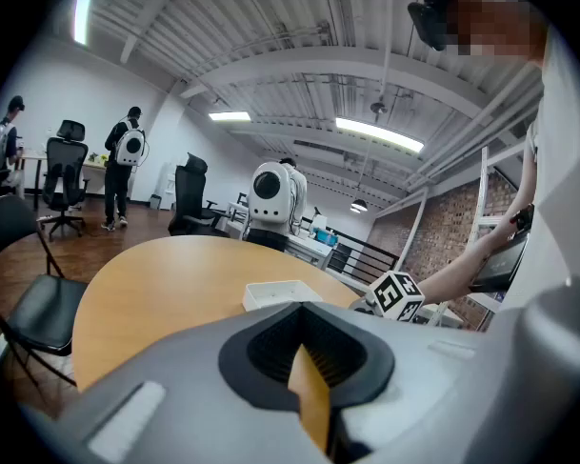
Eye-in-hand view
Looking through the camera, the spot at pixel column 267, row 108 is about 299 centimeters away.
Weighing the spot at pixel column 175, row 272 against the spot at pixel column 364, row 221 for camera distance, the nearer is the spot at pixel column 175, row 272.
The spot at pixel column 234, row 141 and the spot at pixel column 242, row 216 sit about 298 centimeters from each other.
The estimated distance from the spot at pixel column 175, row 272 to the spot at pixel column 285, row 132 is 441 centimeters.
